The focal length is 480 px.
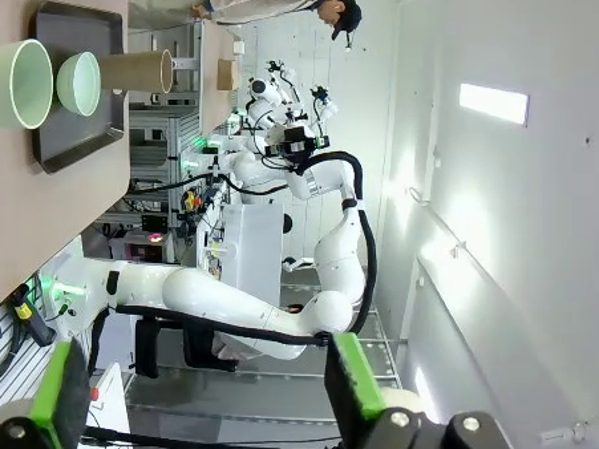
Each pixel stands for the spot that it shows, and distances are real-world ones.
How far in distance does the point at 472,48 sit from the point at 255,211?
6.364 feet

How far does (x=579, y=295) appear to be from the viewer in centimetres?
195.6

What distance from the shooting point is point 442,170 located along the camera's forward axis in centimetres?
380.7

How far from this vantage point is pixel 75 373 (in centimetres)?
12.0

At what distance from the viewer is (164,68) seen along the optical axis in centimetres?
90.8

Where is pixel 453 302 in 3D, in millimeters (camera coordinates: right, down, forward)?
(1167, 585, 3495)

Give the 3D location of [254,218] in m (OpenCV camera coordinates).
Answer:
(-0.268, -0.035, 2.874)

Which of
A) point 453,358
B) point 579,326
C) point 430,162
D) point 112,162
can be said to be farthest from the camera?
point 430,162

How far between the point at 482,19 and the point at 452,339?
7.550ft

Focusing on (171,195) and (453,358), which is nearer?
(171,195)

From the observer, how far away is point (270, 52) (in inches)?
201.34

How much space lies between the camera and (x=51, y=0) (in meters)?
0.634

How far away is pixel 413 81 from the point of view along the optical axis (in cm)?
454.8

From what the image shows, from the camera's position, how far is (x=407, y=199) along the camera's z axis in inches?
185.84

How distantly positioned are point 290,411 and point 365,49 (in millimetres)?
3746

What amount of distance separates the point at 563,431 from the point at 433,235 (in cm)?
241.3

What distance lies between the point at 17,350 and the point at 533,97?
262.7 cm

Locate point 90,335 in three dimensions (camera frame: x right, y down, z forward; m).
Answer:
(-0.569, 0.313, 1.225)

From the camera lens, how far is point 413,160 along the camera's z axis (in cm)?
456.3

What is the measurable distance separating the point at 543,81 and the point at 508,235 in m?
0.924

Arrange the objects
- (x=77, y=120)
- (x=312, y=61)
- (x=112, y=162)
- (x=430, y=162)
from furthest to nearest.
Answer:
1. (x=312, y=61)
2. (x=430, y=162)
3. (x=112, y=162)
4. (x=77, y=120)

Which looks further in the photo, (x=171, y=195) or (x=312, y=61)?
(x=312, y=61)
